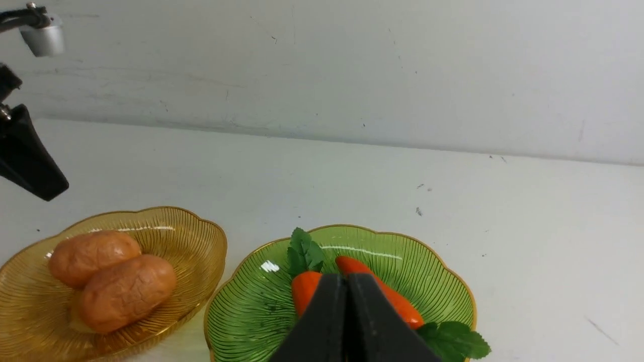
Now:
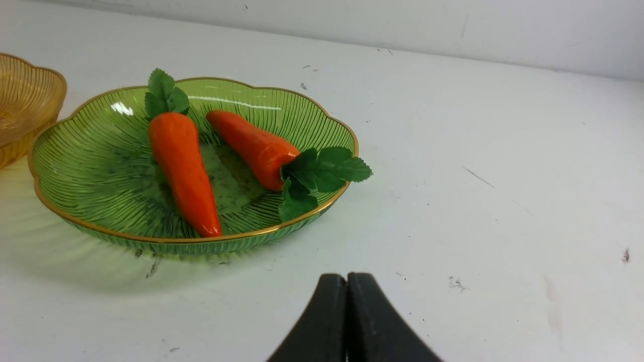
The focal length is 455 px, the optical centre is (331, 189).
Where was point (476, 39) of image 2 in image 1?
[596, 143]
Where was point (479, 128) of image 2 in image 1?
[602, 261]
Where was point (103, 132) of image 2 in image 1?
[255, 284]
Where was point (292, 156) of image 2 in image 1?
[414, 322]
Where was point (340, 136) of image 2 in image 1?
[457, 291]
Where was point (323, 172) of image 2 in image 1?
[443, 342]
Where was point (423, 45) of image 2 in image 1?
[539, 150]
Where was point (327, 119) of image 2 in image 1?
[444, 271]
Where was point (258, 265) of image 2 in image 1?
out of view
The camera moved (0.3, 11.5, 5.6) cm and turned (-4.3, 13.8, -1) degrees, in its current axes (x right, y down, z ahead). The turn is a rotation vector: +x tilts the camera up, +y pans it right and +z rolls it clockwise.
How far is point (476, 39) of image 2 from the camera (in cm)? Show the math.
Match in image 1: (596, 143)
Lens distortion: small
Without the rotation = (596, 143) rotated by (4.3, -13.8, 1) degrees = (468, 118)
Shift in y = 118 - 39 = 79 px
Pixels from centre = 118 - 189 = -71 px
Depth = (focal length × move down - pixels from centre × move ahead) / shift = (455 × 11.5 - (-71) × 5.6) / 79 = (5232.5 - (-397.6)) / 79 = 5630.1 / 79 = 71.3 cm
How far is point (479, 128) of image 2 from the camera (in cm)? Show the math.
Match in image 1: (602, 261)
Lens distortion: small
Without the rotation = (602, 261) rotated by (4.3, -13.8, 1) degrees = (467, 224)
Shift in y = 224 - 128 = 96 px
Pixels from centre = 224 - 189 = 35 px
Depth = (focal length × move down - pixels from centre × move ahead) / shift = (455 × 11.5 - 35 × 5.6) / 96 = (5232.5 - 196) / 96 = 5036.5 / 96 = 52.5 cm
